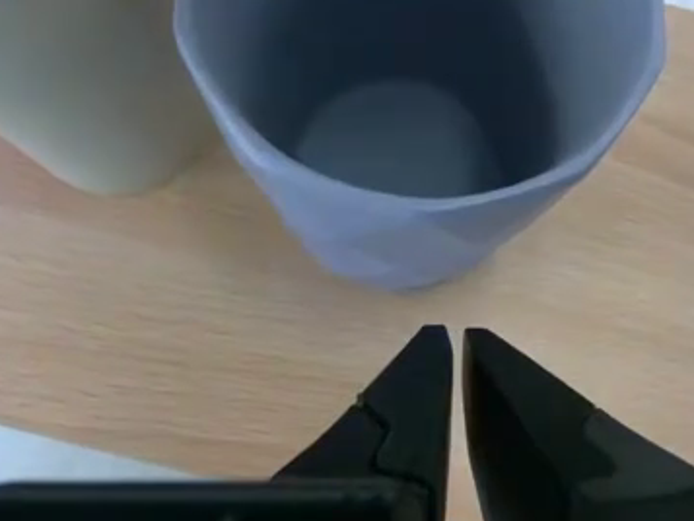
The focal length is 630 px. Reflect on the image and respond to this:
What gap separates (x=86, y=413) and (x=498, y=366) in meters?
0.146

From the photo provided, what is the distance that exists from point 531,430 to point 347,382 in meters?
0.128

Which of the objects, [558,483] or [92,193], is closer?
[558,483]

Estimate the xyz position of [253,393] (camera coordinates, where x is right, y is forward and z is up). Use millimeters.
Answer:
(-27, 192, -40)

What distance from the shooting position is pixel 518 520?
0.234ft

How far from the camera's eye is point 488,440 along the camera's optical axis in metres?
0.082

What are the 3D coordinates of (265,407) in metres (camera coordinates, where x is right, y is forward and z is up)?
(-0.024, 0.191, -0.044)

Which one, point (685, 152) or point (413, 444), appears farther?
point (685, 152)

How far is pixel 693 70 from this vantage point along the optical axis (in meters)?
0.221

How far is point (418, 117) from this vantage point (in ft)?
0.588

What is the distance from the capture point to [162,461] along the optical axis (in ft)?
0.615

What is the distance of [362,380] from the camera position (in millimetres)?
193

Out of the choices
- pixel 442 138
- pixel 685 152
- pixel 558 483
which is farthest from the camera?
pixel 685 152

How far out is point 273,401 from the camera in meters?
0.192

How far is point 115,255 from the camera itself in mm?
204

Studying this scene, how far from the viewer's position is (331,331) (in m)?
0.197

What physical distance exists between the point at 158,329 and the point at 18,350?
41mm

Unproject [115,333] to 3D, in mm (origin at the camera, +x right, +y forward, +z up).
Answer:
(-69, 197, -22)

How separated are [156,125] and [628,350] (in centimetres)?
15.7

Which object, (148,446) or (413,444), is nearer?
(413,444)

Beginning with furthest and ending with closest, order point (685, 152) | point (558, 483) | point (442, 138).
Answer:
point (685, 152), point (442, 138), point (558, 483)

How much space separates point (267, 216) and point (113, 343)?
6.0cm

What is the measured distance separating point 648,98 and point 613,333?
0.089 meters
